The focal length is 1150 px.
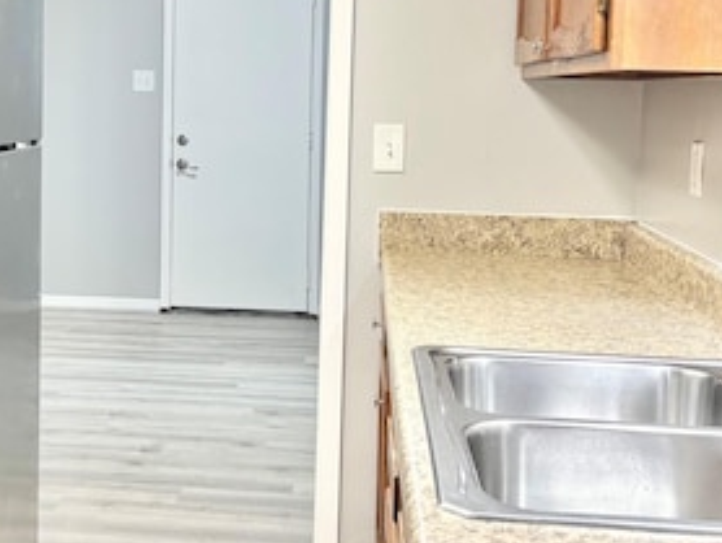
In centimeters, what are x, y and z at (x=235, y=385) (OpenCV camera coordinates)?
(-55, 49, 504)

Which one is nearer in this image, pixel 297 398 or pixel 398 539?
pixel 398 539

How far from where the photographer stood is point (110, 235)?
6391mm

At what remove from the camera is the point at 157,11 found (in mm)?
6242

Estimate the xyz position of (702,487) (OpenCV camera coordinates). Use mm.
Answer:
(432, 272, 1606)

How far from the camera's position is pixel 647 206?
299cm

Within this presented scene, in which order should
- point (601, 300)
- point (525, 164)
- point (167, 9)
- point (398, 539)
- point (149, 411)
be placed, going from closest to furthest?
1. point (398, 539)
2. point (601, 300)
3. point (525, 164)
4. point (149, 411)
5. point (167, 9)

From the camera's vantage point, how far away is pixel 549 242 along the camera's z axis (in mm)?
3113

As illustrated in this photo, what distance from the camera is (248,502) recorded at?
373cm

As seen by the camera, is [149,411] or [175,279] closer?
[149,411]

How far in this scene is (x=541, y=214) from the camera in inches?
123

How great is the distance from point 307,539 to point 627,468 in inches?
78.4

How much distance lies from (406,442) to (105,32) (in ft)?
17.3

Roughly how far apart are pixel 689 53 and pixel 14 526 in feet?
6.09

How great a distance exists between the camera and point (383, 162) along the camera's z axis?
3.10m

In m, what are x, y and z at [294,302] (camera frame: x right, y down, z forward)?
(-0.38, 0.17, 6.50)

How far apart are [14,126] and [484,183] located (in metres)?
1.26

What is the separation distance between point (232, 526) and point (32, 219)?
127 cm

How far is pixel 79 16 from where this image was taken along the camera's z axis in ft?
20.4

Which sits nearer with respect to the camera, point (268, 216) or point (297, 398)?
point (297, 398)

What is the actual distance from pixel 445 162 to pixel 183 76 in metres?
3.48

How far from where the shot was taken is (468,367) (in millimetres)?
1880

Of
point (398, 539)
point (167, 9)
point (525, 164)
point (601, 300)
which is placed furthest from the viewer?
point (167, 9)
